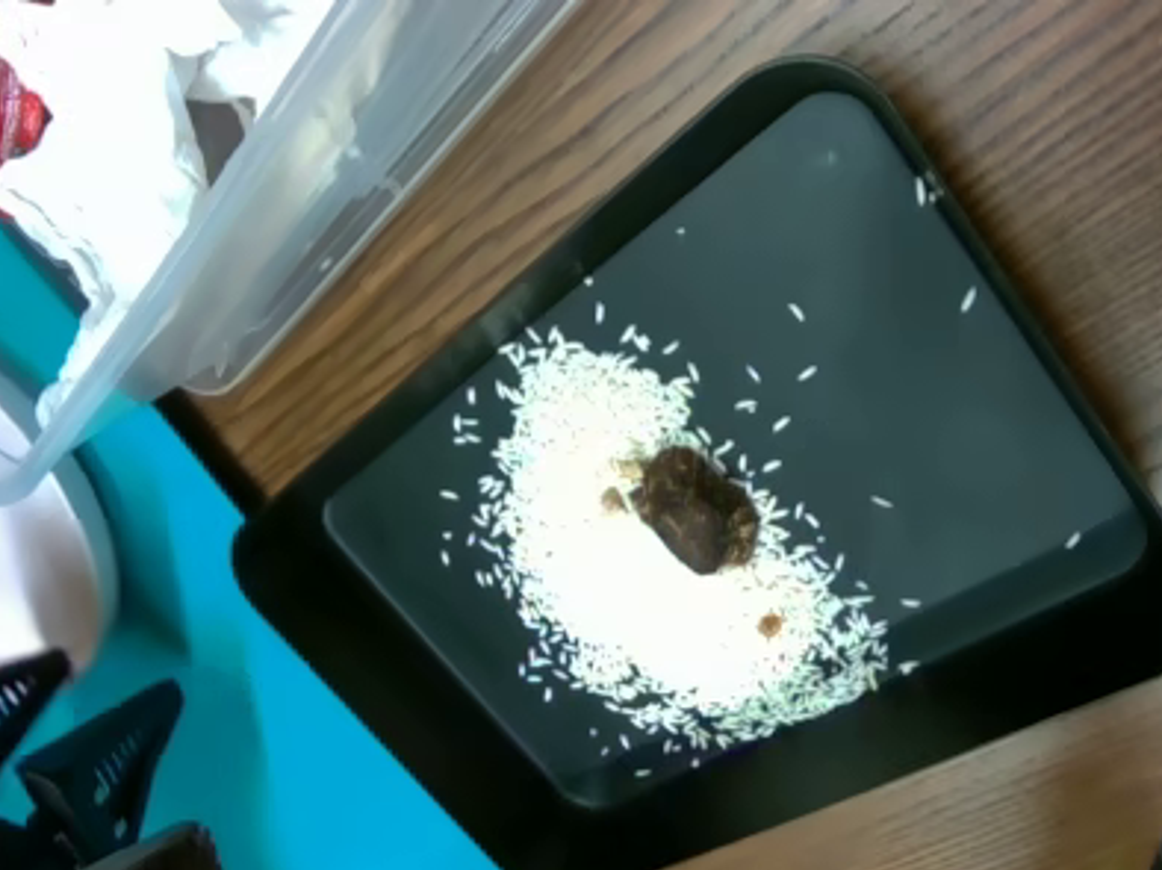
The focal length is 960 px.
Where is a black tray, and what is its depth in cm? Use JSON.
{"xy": [1042, 440], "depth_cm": 27.4}
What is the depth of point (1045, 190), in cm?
24.6
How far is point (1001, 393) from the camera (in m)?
0.271
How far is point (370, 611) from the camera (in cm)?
37.0
